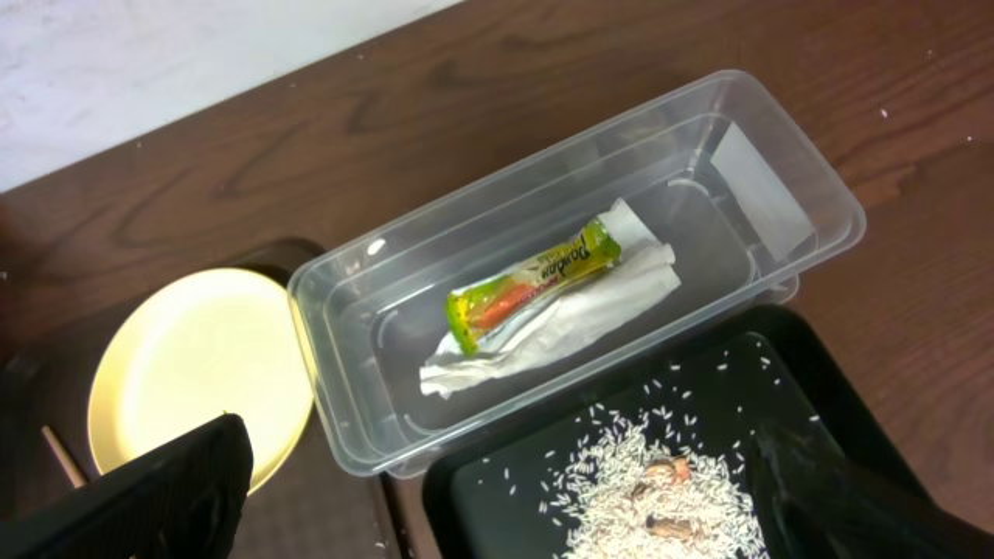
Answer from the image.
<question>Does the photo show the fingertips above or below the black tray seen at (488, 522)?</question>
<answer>The fingertips appear above the black tray seen at (488, 522) in the photo.</answer>
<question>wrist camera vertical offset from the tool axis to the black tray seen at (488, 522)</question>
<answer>22.1 centimeters down.</answer>
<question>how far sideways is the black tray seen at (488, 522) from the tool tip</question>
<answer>For the black tray seen at (488, 522): 0.4 centimeters to the left.</answer>
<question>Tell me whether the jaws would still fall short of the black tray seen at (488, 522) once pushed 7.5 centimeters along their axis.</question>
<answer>yes</answer>
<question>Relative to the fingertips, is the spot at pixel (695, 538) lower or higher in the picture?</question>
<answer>In the picture, the spot at pixel (695, 538) appears lower than the fingertips.</answer>
